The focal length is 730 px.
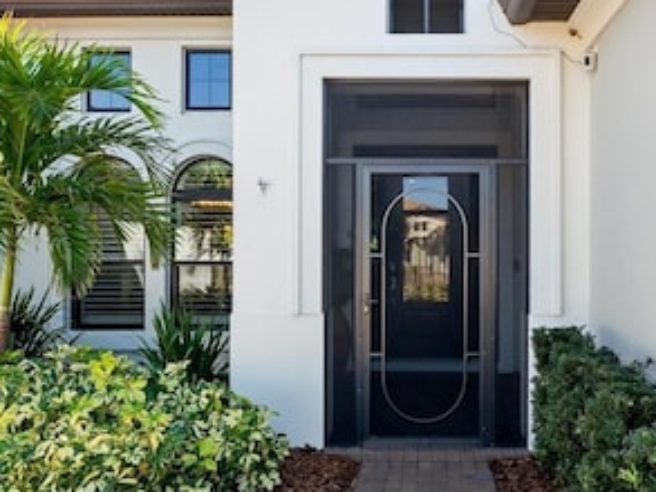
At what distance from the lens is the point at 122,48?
9861 millimetres

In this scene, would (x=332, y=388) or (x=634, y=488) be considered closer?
(x=634, y=488)

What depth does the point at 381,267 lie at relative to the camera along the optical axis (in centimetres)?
631

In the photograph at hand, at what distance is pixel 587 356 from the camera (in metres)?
4.36

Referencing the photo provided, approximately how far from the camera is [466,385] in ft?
20.5

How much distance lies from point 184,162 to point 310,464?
530 centimetres

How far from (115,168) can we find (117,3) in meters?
4.08

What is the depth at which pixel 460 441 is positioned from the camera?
20.5 ft

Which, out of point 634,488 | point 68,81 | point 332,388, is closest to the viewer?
point 634,488

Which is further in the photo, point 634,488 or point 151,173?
point 151,173

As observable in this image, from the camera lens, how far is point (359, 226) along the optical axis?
20.8ft

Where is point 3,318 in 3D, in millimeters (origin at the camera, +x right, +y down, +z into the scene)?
(-2409, 553, 5839)

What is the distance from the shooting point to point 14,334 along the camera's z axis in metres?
8.45

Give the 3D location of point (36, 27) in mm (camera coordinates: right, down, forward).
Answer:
(-3622, -2756, 9830)

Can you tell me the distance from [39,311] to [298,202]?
13.7ft

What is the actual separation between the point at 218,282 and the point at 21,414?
529cm

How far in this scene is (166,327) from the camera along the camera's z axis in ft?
23.6

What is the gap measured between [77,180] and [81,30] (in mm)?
4954

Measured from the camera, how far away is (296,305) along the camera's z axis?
6228 millimetres

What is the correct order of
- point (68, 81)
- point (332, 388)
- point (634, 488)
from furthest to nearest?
point (332, 388), point (68, 81), point (634, 488)

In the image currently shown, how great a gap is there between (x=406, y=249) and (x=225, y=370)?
7.59 ft

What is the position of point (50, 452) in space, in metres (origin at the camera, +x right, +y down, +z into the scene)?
(-1.44, 1.10, 4.05)

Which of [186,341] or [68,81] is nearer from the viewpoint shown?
[68,81]
